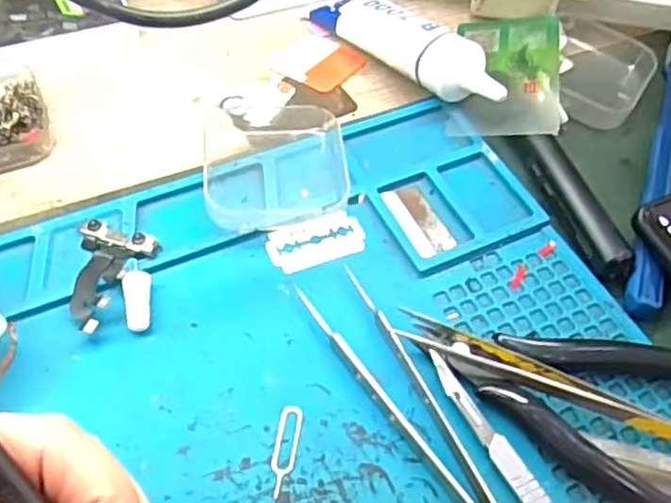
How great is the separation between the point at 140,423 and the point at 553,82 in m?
0.25

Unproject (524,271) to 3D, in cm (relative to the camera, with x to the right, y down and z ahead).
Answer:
(8.2, 0.9, 29.8)

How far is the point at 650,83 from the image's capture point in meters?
0.38

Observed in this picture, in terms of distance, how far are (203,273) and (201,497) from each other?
91mm

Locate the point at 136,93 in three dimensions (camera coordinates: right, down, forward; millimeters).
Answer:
(-102, -82, 348)

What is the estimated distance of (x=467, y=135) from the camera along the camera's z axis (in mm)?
336

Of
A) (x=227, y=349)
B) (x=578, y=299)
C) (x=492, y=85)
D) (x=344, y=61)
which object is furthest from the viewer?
(x=344, y=61)

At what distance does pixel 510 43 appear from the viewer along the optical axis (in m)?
0.36

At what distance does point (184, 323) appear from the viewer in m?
0.27

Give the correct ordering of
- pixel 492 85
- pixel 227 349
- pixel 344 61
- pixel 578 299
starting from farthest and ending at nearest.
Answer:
pixel 344 61 → pixel 492 85 → pixel 578 299 → pixel 227 349

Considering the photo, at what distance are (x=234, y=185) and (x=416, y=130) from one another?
3.77 inches

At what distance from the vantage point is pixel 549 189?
0.32 meters

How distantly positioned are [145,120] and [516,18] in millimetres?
207

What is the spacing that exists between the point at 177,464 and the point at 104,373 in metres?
0.05

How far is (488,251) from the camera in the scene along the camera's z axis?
0.993 ft

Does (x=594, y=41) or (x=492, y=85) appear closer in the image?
(x=492, y=85)

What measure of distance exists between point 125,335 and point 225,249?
5.6 centimetres

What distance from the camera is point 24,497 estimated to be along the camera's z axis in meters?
0.16

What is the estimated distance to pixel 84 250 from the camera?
0.28 m

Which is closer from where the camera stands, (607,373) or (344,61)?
(607,373)

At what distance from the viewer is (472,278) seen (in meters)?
0.29

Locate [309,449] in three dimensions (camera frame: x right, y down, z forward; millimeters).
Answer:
(-9, 71, 245)
